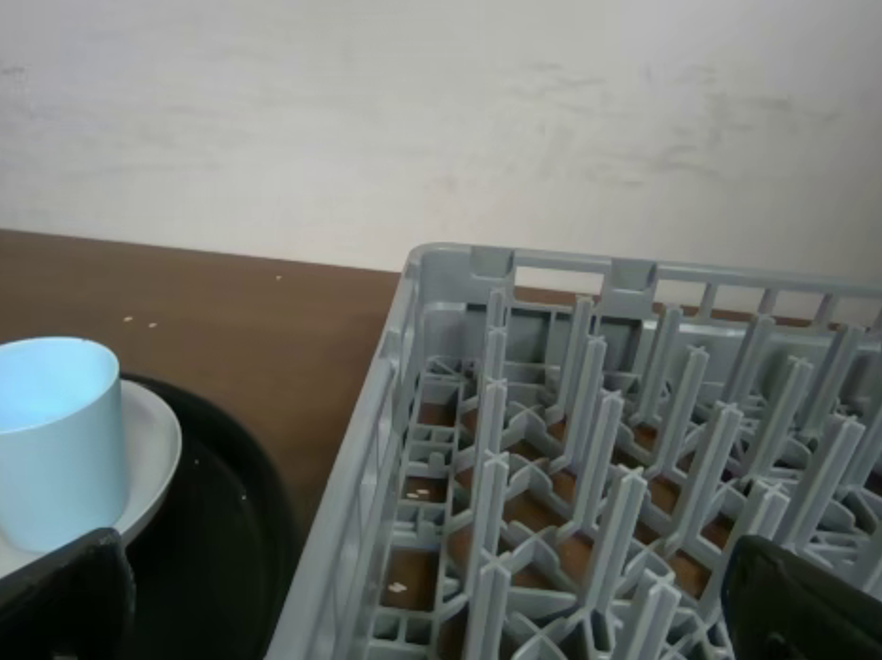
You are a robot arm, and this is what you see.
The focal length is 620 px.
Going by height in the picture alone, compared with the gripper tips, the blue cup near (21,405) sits higher.
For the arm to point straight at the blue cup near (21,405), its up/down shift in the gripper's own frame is 8.6 centimetres down.
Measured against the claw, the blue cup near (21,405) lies left.
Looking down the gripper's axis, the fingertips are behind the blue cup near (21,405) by 19.1 centimetres.
